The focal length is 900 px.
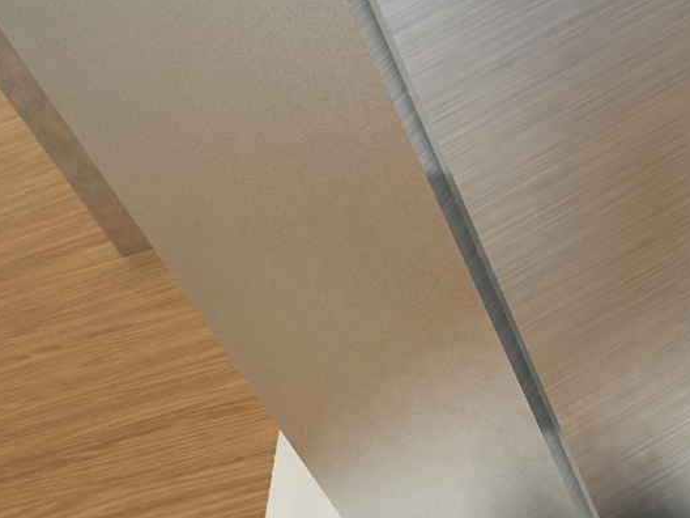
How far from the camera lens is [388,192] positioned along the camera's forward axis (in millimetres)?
324

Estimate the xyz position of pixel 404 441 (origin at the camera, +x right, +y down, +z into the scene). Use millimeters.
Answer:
(32, 97, 486)

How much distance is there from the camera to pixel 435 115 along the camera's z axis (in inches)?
10.99

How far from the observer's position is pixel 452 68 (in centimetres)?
27.3

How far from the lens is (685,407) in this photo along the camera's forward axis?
14.90 inches

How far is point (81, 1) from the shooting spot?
1.223 feet

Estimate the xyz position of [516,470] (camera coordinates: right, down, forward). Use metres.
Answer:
(0.080, 0.098, 0.420)

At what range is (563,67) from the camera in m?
0.28

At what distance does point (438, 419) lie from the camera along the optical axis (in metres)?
0.44

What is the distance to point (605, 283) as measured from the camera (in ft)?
1.09

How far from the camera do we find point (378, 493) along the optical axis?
22.77 inches

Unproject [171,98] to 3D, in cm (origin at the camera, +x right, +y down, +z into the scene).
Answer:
(-7.2, -6.7, 38.1)
